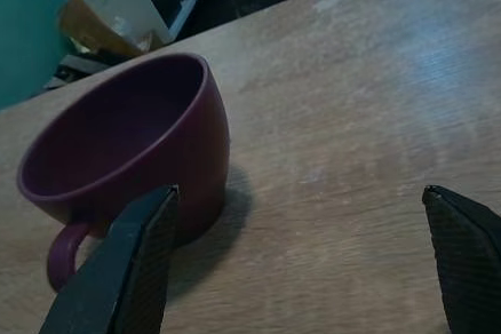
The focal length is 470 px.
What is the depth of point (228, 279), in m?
0.186
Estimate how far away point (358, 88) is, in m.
0.257
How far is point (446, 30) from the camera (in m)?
0.265
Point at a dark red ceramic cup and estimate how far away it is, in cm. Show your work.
Position in the image: (148, 151)
Endpoints: (31, 201), (227, 128)
Size in the image = sqrt((227 - 31)^2 + (201 - 128)^2) = 209 px
Real size ≈ 8.6 cm
Depth = focal length * real size / size in the image = 470 * 8.6 / 209 = 19.3 cm
